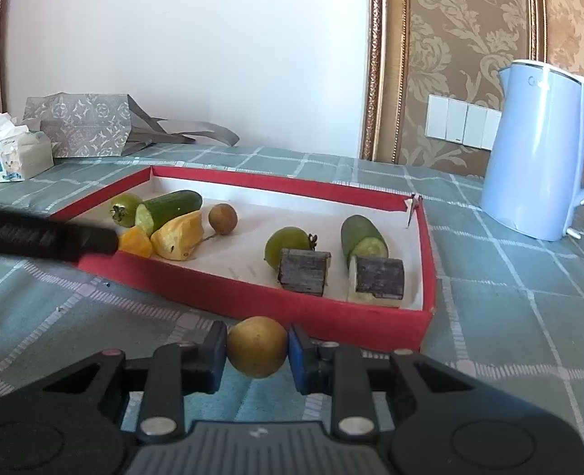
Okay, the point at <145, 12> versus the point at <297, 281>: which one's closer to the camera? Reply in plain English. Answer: The point at <297, 281> is nearer the lens.
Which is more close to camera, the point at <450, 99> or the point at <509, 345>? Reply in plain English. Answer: The point at <509, 345> is closer.
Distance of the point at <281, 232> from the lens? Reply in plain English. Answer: Estimated at 0.251 meters.
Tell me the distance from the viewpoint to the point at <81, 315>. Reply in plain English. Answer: 0.194 meters from the camera.
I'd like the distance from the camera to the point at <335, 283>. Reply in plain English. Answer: I'd say 0.248 meters.
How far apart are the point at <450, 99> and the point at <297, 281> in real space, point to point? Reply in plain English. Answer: Best guess: 0.597 meters.
